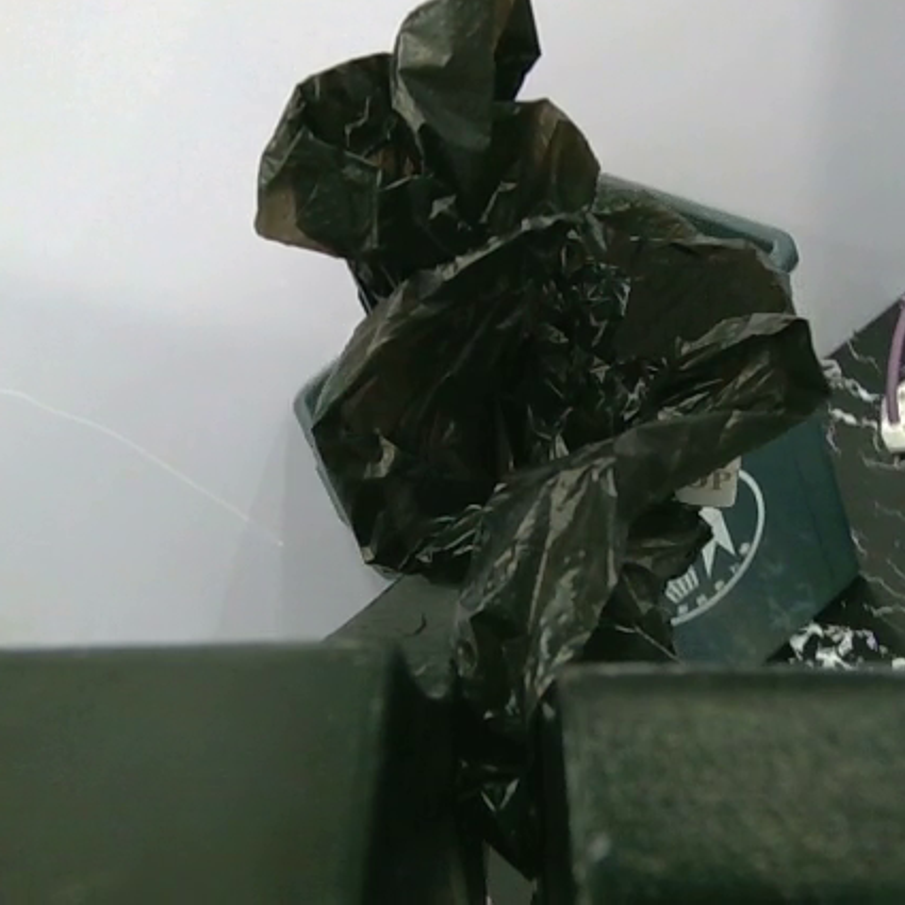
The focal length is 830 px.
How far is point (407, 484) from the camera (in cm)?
10.4
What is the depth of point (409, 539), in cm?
10.8
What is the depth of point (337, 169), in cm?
9.2
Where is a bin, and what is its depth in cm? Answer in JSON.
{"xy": [780, 558], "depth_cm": 62.3}
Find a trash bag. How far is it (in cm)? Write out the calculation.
Location: (563, 356)
Opposite edges: (333, 482), (785, 288)
Span in the image = √((785 - 333)² + (482 - 288)²) = 492 px
Real span ≈ 6.7 cm
Distance = focal length · real span / span in the image = 830 · 6.7 / 492 = 11.3 cm
